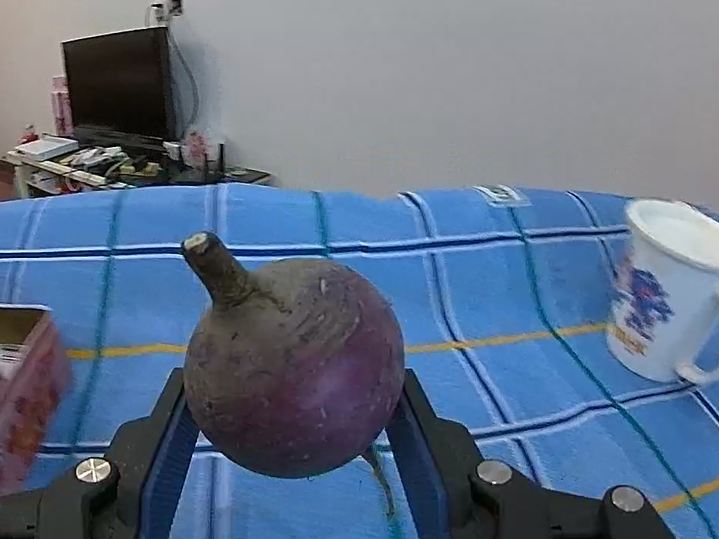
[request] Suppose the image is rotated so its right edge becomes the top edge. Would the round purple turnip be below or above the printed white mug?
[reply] below
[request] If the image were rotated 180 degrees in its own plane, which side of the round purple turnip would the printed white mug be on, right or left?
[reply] left
